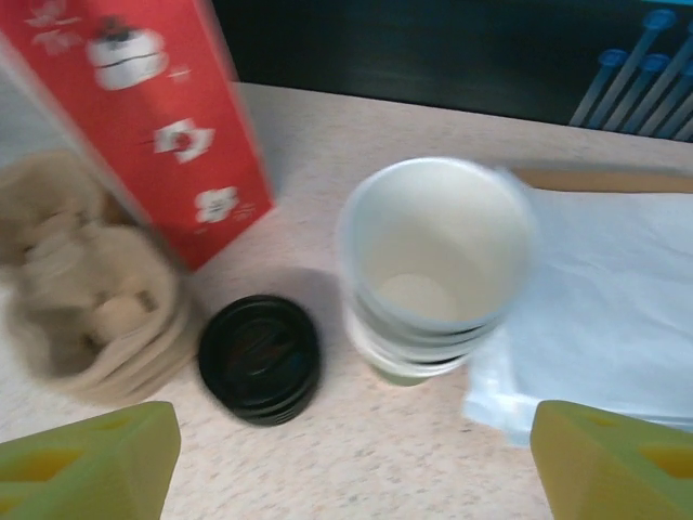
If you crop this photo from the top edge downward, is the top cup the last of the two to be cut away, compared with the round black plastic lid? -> No
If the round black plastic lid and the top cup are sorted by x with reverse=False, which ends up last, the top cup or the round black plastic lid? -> The top cup
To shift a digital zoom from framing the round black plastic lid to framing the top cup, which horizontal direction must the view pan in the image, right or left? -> Right
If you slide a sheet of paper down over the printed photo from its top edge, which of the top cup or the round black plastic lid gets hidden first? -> The top cup
